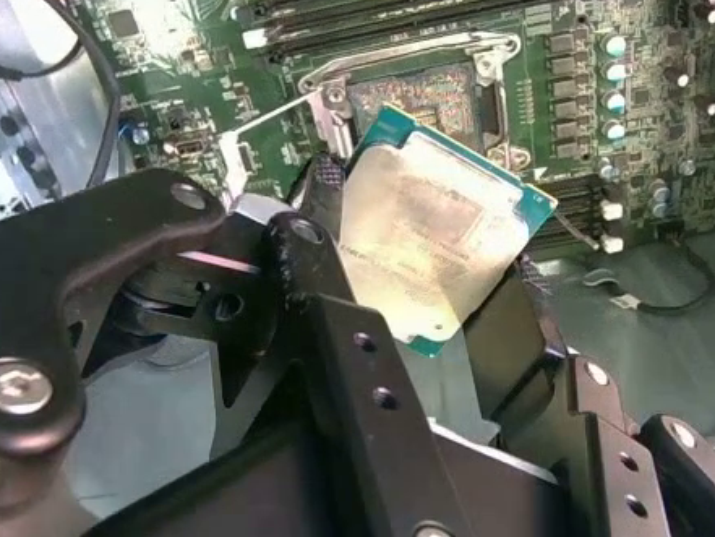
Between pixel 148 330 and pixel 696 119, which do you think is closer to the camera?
pixel 148 330

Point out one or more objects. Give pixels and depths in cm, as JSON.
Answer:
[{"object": "cpu", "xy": [419, 231], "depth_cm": 14.1}]

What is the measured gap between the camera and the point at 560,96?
11.64 inches

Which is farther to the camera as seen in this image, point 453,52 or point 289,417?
point 453,52

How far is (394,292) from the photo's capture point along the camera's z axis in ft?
0.492

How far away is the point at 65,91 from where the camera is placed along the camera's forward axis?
32.2cm

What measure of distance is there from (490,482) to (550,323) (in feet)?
0.176

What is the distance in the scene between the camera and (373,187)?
0.449 ft

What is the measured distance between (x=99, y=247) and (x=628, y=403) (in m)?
0.236

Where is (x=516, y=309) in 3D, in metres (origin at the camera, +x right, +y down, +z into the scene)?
(0.034, 0.009, 0.137)

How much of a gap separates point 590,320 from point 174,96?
0.745 ft

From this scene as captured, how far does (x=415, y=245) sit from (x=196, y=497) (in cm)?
9.0

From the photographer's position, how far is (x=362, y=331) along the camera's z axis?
0.088m

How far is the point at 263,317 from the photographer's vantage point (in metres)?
0.108

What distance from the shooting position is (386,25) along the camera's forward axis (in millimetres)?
283

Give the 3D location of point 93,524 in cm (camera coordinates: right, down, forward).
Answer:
(-2.6, 2.5, 6.2)

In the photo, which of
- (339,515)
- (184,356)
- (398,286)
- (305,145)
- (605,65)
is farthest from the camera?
(184,356)

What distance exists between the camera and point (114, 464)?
0.290 metres
